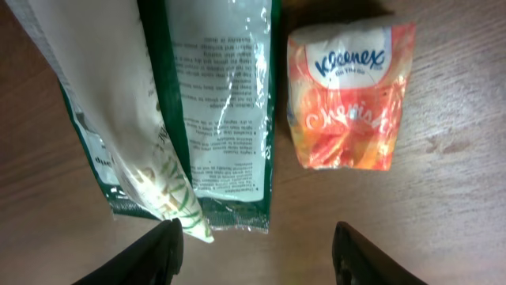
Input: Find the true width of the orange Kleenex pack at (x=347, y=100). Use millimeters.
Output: 54 mm.
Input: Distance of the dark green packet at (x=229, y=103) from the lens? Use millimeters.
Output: 147 mm.
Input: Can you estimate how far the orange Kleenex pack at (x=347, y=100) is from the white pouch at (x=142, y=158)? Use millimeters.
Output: 102 mm.
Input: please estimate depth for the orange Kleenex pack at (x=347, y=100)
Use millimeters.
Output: 126 mm.
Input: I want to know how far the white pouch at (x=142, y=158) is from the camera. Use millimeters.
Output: 119 mm.
